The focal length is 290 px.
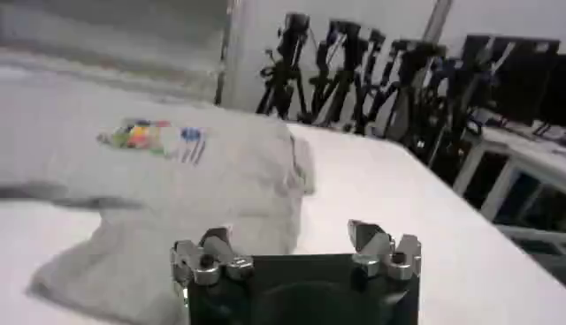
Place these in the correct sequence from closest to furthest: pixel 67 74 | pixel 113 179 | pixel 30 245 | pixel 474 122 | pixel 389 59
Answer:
pixel 30 245, pixel 113 179, pixel 67 74, pixel 474 122, pixel 389 59

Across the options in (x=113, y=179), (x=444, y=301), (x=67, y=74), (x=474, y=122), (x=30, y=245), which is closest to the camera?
(x=30, y=245)

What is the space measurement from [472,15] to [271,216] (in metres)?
1.926

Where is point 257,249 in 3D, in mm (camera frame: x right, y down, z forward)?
(-27, 78, 280)

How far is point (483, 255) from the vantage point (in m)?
0.361

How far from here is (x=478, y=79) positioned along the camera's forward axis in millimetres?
1252

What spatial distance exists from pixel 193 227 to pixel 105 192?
0.104m

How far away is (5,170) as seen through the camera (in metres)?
0.303

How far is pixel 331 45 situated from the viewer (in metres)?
1.149

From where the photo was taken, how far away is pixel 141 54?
1295 mm

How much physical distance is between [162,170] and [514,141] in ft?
4.790

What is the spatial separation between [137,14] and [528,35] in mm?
2131

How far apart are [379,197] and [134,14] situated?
131.0cm

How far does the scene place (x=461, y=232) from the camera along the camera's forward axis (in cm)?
40.1

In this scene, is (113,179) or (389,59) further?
(389,59)

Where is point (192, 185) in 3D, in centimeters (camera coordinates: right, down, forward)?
(-11.3, 2.1, 35.2)

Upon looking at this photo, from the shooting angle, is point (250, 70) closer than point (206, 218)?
No

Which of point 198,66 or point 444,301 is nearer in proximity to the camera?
point 444,301

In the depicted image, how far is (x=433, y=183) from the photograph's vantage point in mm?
554

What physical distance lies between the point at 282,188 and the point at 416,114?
1.063m

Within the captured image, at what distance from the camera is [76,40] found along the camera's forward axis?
124.1cm

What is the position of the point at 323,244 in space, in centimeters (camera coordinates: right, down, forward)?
(3.9, 8.2, 31.5)

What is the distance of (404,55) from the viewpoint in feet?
4.099
